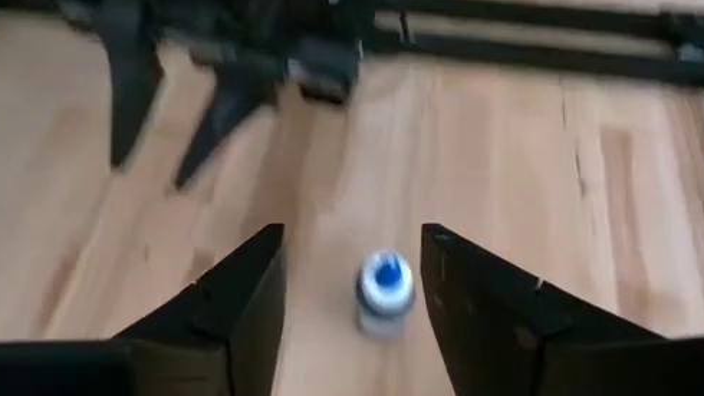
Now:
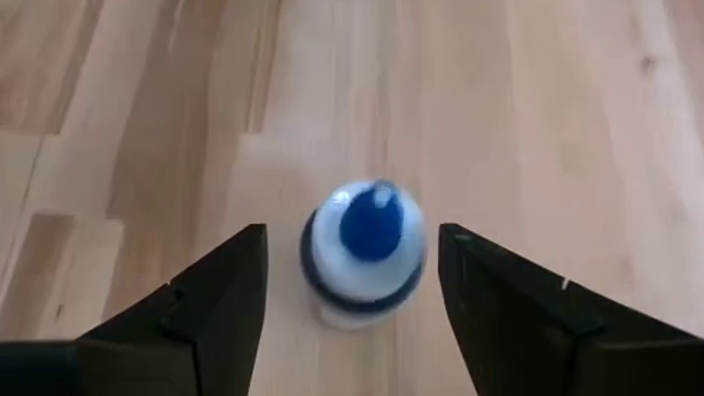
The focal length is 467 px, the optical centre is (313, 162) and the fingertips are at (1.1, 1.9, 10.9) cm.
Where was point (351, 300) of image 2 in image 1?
[377, 307]
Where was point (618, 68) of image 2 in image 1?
[563, 189]
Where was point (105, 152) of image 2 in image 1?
[236, 218]
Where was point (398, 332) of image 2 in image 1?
[404, 341]
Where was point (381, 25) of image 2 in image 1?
[410, 148]
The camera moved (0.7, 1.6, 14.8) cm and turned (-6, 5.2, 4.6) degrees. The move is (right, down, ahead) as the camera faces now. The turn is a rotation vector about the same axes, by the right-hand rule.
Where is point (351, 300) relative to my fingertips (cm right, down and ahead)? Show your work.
Same point in image 1: (377, 307)
Lens distortion: small
Without the rotation = (377, 307) rotated by (6, -5.2, -4.6) degrees = (342, 250)
Disparity in y = 250 - 300 = -50 px
Pixels from centre = 250 - 162 = 88 px
Depth = (focal length * move down - pixels from centre * move ahead) / disparity = (467 * 1.6 - 88 * 14.8) / (-50) = (747.2 - 1302.4) / (-50) = -555.2 / (-50) = 11.1 cm
Right of the camera = (x - centre x) * depth / focal length = (351 - 313) * 11.1 / 467 = 0.9 cm
Down from the camera = (y - centre y) * depth / focal length = (300 - 162) * 11.1 / 467 = 3.3 cm
From the fingertips = (right, down, depth) - fingertips = (0.9, 3.3, 11.1) - (1.1, 1.9, 10.9) = (-0.2, 1.4, 0.2) cm
Between the fingers? maybe
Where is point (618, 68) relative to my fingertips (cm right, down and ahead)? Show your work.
Same point in image 1: (563, 189)
Lens distortion: small
Without the rotation = (563, 189) rotated by (6, -5.2, -4.6) degrees = (511, 122)
Disparity in x = 511 - 618 = -107 px
Pixels from centre = 511 - 313 = 198 px
Depth = (focal length * move right - pixels from centre * move ahead) / disparity = (467 * 0.7 - 198 * 14.8) / (-107) = (326.9 - 2930.4) / (-107) = -2603.5 / (-107) = 24.3 cm
Right of the camera: about 16.1 cm
Down from the camera: about -5.0 cm
From the fingertips = (right, down, depth) - fingertips = (16.1, -5.0, 24.3) - (1.1, 1.9, 10.9) = (15.0, -6.9, 13.4) cm
Between the fingers? no
